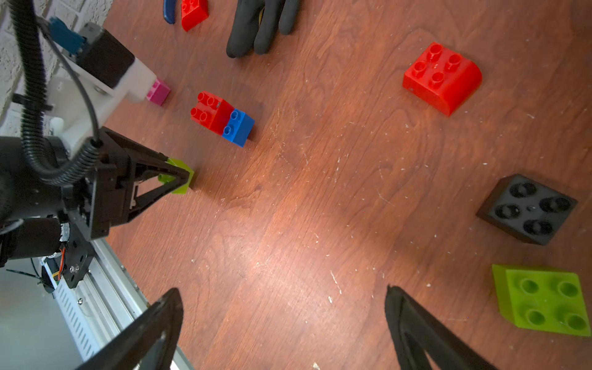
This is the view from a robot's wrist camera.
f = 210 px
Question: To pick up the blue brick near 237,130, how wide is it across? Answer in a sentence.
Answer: I'd estimate 0.9 inches.

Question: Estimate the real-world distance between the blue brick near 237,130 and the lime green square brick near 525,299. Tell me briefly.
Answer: 9.6 inches

